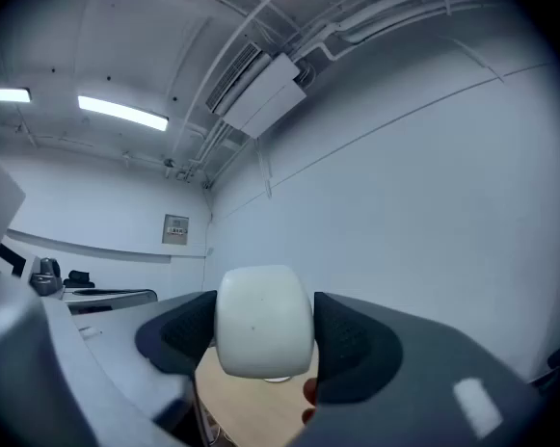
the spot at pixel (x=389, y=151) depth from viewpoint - 0.8 meters
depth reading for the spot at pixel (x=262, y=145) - 1.8 meters
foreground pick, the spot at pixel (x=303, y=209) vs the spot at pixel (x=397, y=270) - the spot at pixel (x=397, y=270)
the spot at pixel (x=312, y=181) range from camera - 1.2 meters
